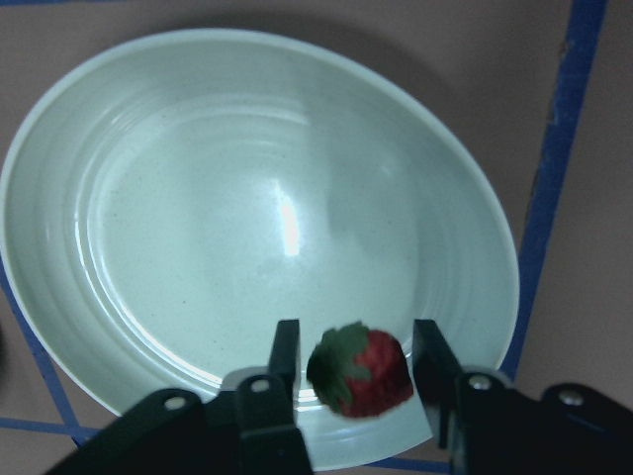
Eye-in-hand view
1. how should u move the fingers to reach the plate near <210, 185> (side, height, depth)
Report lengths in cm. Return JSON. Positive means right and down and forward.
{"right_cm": -5.6, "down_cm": -5.3, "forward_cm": 2.8}
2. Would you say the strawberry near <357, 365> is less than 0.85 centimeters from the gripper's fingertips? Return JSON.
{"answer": false}
